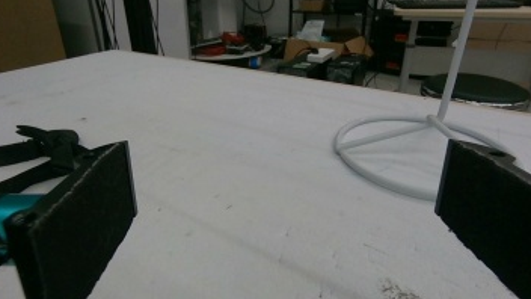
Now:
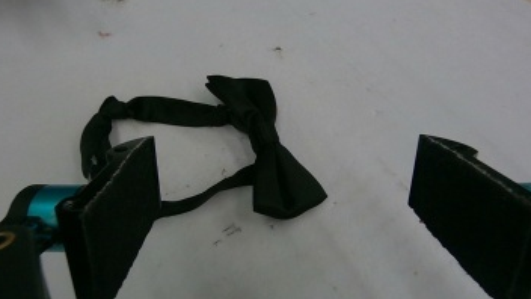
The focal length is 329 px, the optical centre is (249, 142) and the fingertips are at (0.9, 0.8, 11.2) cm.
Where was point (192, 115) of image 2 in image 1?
[7, 155]
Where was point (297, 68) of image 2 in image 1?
[98, 123]
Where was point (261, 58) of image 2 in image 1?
[70, 125]
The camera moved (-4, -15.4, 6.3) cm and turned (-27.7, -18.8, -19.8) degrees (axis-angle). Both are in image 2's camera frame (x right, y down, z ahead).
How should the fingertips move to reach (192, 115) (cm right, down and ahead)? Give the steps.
Same point in image 1: (7, 155)
Lens distortion: small
With the camera's turn undone = (7, 155) rotated by (27.7, 18.8, 19.8) degrees = (158, -68)
Disparity in y = -68 - 115 = -183 px
Pixels from centre = -68 - 142 = -210 px
Depth = (focal length * move down - pixels from centre * move ahead) / disparity = (329 * (-15.4) - (-210) * 6.3) / (-183) = (-5066.6 - (-1323)) / (-183) = -3743.6 / (-183) = 20.5 cm
Right of the camera = (x - centre x) * depth / focal length = (192 - 249) * 20.5 / 329 = -3.6 cm
Down from the camera = (y - centre y) * depth / focal length = (115 - 142) * 20.5 / 329 = -1.7 cm
Offset = (right, down, depth) - fingertips = (-3.6, -1.7, 20.5) - (0.9, 0.8, 11.2) = (-4.5, -2.5, 9.3) cm
Between the fingers? no
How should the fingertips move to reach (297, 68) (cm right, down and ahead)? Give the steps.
Same point in image 1: (98, 123)
Lens distortion: small
With the camera's turn undone = (98, 123) rotated by (27.7, 18.8, 19.8) degrees = (245, -83)
Disparity in y = -83 - 68 = -151 px
Pixels from centre = -83 - 142 = -225 px
Depth = (focal length * move down - pixels from centre * move ahead) / disparity = (329 * (-15.4) - (-225) * 6.3) / (-151) = (-5066.6 - (-1417.5)) / (-151) = -3649.1 / (-151) = 24.2 cm
Right of the camera = (x - centre x) * depth / focal length = (297 - 249) * 24.2 / 329 = 3.5 cm
Down from the camera = (y - centre y) * depth / focal length = (68 - 142) * 24.2 / 329 = -5.4 cm
Offset = (right, down, depth) - fingertips = (3.5, -5.4, 24.2) - (0.9, 0.8, 11.2) = (2.6, -6.2, 13.0) cm
Between the fingers? no
